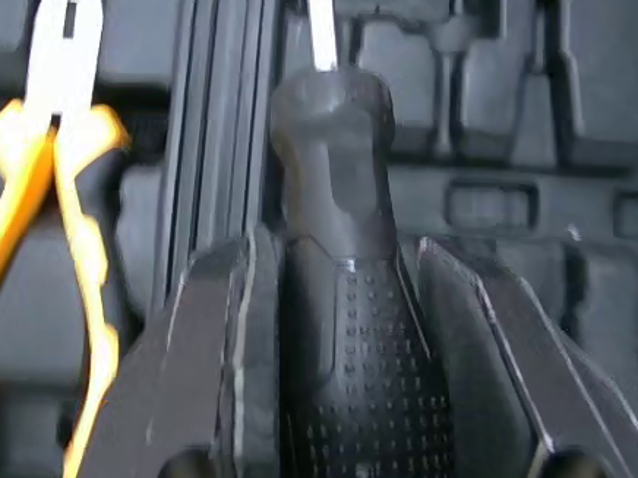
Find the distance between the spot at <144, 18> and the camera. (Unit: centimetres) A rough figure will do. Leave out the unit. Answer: 15
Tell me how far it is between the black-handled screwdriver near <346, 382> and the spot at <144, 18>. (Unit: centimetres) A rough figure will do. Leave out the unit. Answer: 12
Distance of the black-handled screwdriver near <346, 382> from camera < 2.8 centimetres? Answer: No.
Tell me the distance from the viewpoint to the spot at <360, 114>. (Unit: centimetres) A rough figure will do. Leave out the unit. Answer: 9
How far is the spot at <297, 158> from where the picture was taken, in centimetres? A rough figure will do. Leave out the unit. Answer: 9
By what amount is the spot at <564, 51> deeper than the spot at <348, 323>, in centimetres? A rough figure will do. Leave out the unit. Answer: 7
